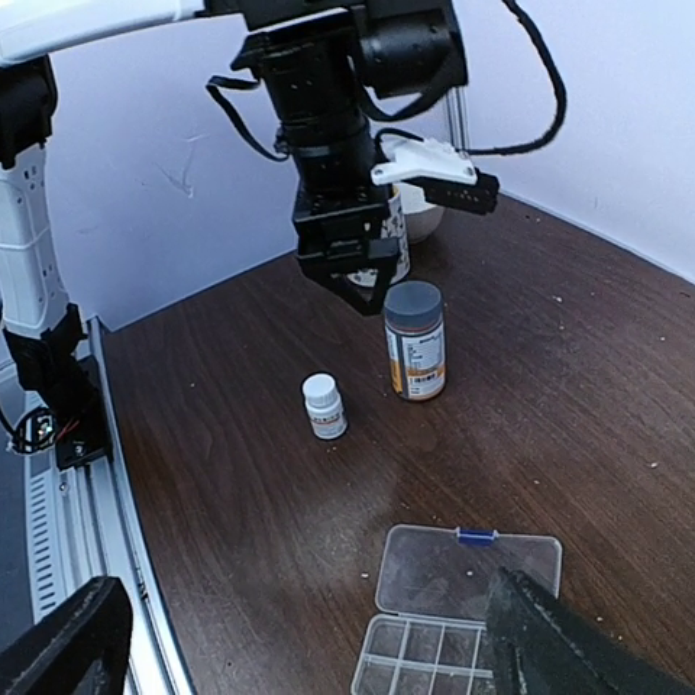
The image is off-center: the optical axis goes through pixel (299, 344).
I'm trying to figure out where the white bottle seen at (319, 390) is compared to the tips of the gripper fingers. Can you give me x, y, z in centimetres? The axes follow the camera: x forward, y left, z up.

(34.0, -1.6, 1.4)

